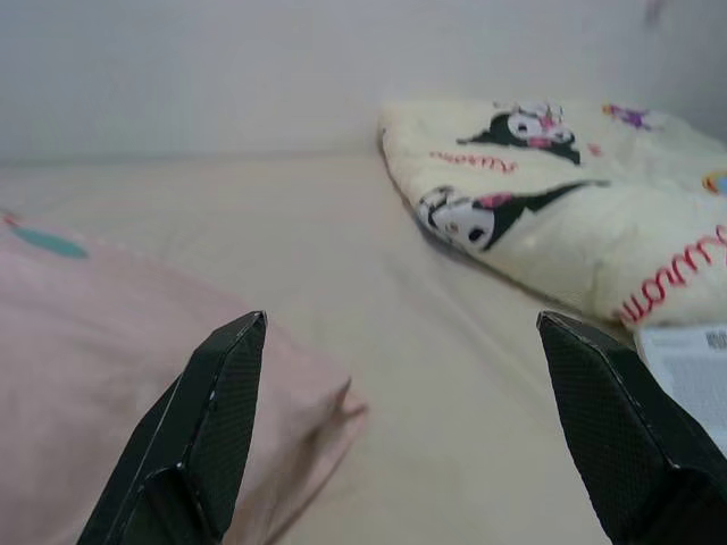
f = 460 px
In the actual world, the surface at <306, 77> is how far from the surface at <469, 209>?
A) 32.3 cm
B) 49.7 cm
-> B)
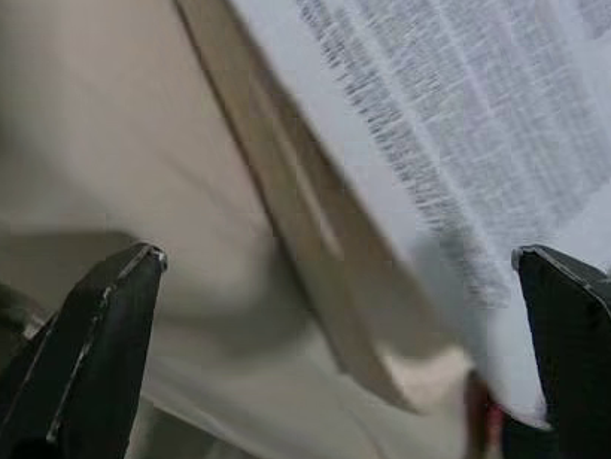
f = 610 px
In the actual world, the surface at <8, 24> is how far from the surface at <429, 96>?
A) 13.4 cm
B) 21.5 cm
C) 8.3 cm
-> C)
